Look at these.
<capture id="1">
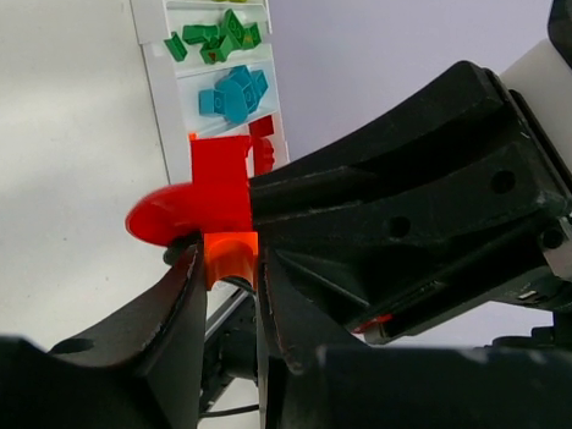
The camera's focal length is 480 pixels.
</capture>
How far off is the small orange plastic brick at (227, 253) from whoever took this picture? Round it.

Roughly 6 in from the viewpoint.

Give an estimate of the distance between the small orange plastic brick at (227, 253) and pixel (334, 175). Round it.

Looks like 2 in.

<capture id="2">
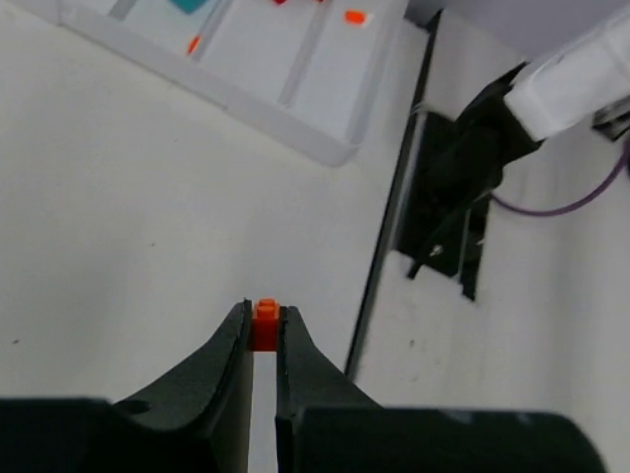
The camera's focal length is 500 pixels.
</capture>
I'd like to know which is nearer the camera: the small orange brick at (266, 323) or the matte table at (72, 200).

The small orange brick, it seems.

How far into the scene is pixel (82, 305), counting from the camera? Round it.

Around 14 in.

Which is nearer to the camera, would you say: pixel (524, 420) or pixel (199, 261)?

pixel (524, 420)

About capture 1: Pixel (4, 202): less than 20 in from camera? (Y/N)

Y.

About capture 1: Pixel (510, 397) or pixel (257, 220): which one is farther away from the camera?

Pixel (257, 220).

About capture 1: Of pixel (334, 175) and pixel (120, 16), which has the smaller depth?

The nearer one is pixel (334, 175).

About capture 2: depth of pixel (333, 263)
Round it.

Looks like 19 in.

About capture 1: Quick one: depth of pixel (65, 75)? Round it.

Roughly 16 in from the viewpoint.

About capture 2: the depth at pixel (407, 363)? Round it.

18 in, roughly.

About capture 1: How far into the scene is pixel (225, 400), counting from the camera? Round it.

28 in.

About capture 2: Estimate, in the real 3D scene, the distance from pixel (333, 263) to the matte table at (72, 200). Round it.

Roughly 9 in.

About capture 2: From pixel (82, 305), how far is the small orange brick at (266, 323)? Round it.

Estimated: 11 in.

